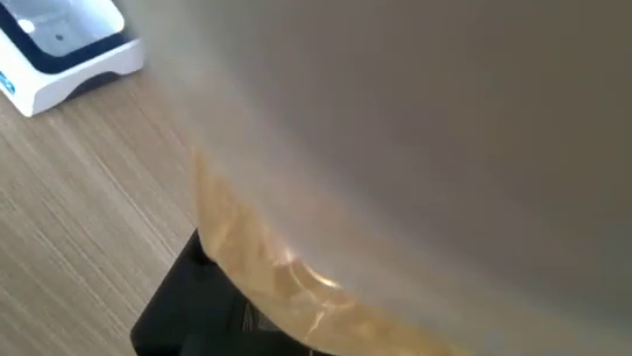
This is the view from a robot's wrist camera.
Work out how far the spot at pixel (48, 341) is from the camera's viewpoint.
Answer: 11.3 inches
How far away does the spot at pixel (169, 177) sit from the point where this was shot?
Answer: 14.2 inches
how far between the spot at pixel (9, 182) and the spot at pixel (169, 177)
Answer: 4.5 inches
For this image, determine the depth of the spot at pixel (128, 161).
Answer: 13.6 inches
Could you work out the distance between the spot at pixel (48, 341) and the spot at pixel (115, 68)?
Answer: 8.4 inches
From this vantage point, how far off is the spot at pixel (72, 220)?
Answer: 12.3 inches
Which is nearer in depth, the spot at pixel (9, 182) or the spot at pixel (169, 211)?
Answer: the spot at pixel (9, 182)
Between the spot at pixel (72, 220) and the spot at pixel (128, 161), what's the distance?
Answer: 2.6 inches
